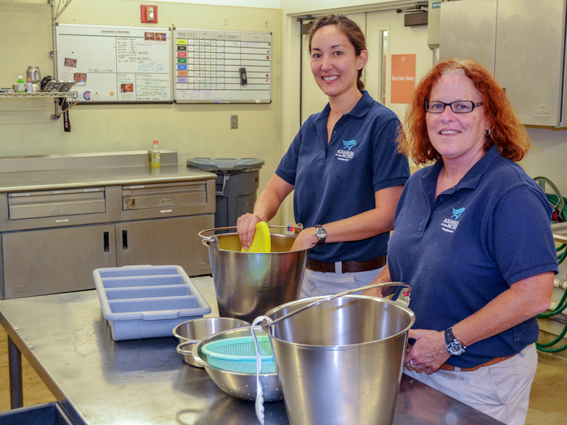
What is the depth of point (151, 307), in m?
1.599
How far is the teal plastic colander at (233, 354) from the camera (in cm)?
125.0
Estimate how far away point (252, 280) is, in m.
1.443
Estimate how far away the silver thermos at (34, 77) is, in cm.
421.5
